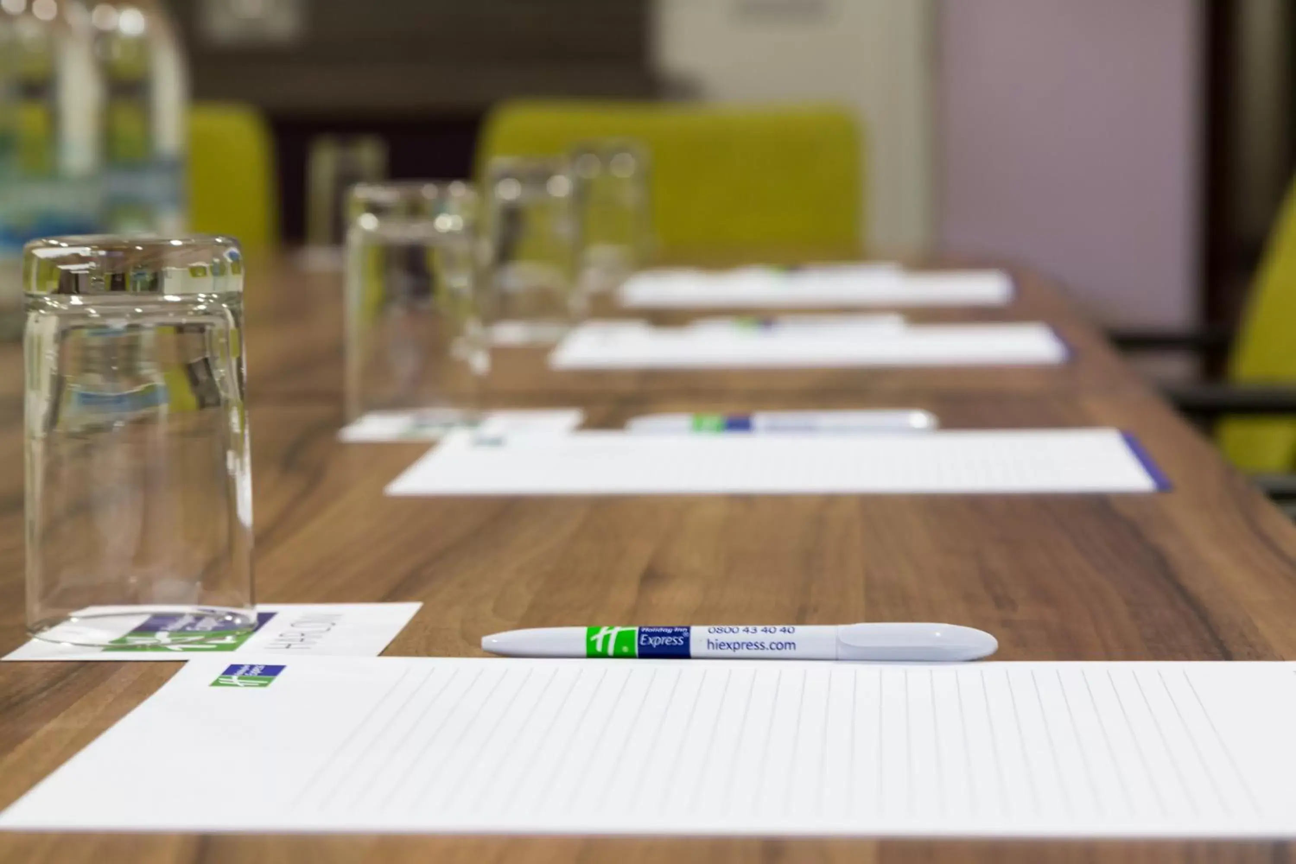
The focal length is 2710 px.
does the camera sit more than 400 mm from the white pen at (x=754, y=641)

Yes

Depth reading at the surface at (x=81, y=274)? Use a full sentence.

Seen from the camera, the surface at (x=81, y=274) lies at a depth of 688 mm.

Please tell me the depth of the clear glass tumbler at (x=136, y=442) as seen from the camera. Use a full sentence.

In this image, the depth of the clear glass tumbler at (x=136, y=442) is roughly 732 mm.

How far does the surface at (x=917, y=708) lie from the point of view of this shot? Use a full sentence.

The camera depth at the surface at (x=917, y=708) is 621 mm.

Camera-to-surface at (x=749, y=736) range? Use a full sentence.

The camera depth at the surface at (x=749, y=736) is 603 mm.

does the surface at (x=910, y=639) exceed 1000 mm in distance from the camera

No

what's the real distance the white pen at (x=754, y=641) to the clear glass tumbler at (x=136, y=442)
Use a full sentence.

Between the white pen at (x=754, y=641) and the clear glass tumbler at (x=136, y=442), the distance is 185 mm.

